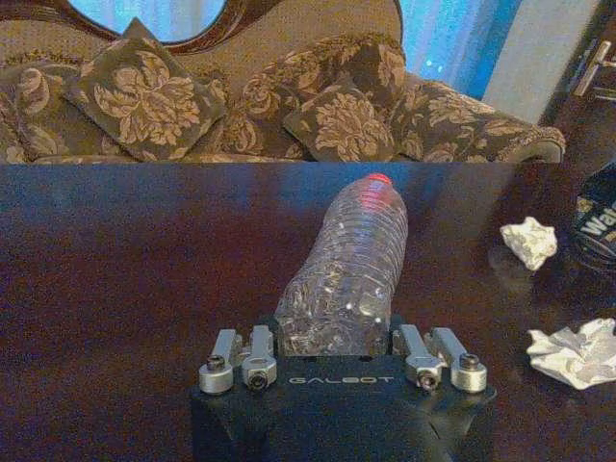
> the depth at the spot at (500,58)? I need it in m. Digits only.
2.181
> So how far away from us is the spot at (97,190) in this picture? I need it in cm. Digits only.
34.2
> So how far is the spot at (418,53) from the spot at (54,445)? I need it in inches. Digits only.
111.3
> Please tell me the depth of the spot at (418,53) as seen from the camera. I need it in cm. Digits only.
252.4
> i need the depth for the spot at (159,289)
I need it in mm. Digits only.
254
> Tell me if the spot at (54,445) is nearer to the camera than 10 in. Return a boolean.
true
